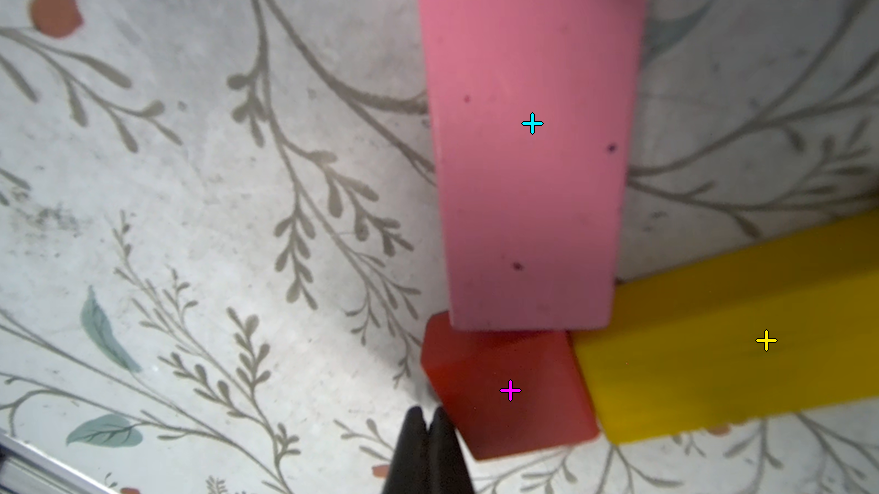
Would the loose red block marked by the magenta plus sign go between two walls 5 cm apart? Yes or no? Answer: Yes.
